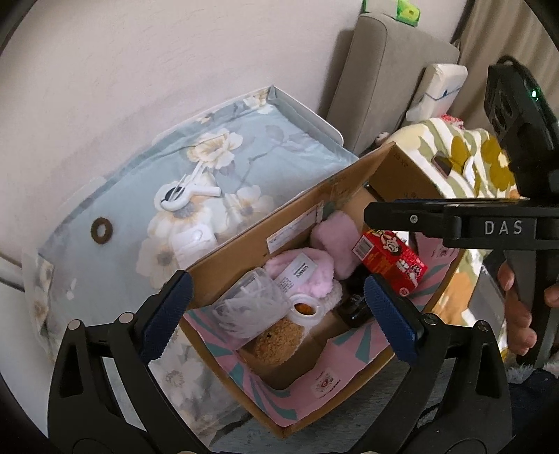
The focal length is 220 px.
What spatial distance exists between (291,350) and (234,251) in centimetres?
12.3

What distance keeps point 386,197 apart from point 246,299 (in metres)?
0.269

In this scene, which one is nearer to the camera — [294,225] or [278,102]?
[294,225]

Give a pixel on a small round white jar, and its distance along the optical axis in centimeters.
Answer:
[304, 309], 22.3 centimeters

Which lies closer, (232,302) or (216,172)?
(232,302)

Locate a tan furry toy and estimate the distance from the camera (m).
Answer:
(280, 341), 0.200 m

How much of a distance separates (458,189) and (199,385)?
2.561 feet

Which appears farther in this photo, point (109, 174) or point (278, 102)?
point (278, 102)

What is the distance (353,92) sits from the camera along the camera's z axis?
452 mm

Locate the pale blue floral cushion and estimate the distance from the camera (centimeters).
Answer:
(122, 196), 30.5 centimeters

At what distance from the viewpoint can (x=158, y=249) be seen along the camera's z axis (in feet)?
0.904

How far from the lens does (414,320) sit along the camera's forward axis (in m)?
0.066

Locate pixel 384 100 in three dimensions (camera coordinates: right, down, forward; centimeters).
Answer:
(29.2, -34.0, 47.0)

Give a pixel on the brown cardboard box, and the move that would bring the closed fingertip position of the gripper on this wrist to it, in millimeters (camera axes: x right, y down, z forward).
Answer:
(245, 241), offset (-30, -19, 60)

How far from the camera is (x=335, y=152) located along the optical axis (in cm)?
36.9

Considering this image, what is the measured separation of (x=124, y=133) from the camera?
265mm

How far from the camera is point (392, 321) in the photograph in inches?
3.02

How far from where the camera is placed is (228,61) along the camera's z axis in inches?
10.93

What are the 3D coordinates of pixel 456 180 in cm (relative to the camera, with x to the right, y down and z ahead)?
(57.4, -13.9, 50.6)

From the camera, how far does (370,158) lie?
0.252 meters

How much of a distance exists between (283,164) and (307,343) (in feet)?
0.900
